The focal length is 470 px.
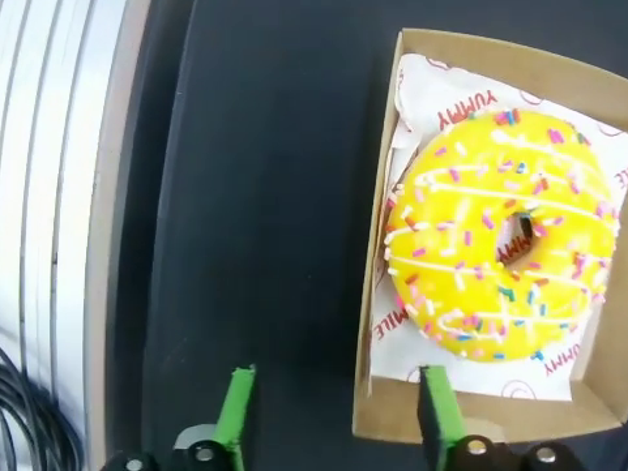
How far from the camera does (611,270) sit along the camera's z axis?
18.8 cm

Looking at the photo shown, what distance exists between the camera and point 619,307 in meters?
0.18

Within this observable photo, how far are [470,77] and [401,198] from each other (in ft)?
0.17

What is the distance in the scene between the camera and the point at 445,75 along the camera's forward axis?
0.16 metres

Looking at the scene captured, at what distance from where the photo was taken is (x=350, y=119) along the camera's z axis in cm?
18.1

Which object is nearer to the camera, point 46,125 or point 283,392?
point 283,392

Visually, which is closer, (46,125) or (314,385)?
(314,385)

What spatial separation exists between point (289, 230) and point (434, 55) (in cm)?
8.7

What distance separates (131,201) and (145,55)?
0.06m

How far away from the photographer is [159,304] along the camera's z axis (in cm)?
18.9

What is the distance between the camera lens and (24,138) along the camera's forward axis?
1.001 feet

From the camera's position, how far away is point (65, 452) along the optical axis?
0.32 meters

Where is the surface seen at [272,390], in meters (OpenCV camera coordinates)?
(-0.018, 0.067, 0.195)

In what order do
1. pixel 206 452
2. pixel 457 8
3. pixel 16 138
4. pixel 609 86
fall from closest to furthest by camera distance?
pixel 206 452 → pixel 609 86 → pixel 457 8 → pixel 16 138

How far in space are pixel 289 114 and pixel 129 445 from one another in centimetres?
16.4

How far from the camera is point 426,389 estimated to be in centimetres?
13.8

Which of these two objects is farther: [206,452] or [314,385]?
[314,385]

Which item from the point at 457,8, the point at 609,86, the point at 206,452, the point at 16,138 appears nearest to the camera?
the point at 206,452

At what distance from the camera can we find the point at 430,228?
0.479ft

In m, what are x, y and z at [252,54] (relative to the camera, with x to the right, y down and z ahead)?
(-0.024, -0.072, 0.176)

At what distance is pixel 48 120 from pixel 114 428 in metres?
0.23

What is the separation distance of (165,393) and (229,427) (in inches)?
3.72

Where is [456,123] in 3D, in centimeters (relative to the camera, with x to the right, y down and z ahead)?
(5.0, -4.0, 15.9)
